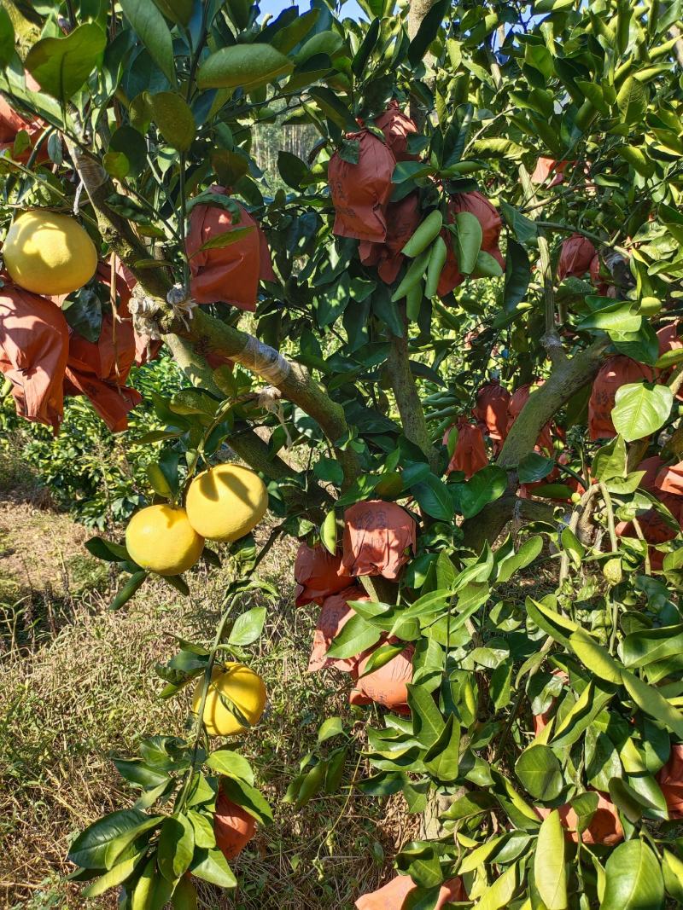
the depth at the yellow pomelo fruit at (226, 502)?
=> 1.59 m
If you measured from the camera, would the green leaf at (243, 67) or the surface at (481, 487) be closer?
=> the green leaf at (243, 67)
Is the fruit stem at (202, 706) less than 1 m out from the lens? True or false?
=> false
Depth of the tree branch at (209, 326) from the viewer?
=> 1.59 m
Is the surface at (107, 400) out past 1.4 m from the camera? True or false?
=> true
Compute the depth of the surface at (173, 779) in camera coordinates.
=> 1.74 m
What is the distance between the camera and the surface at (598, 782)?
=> 1.47 m
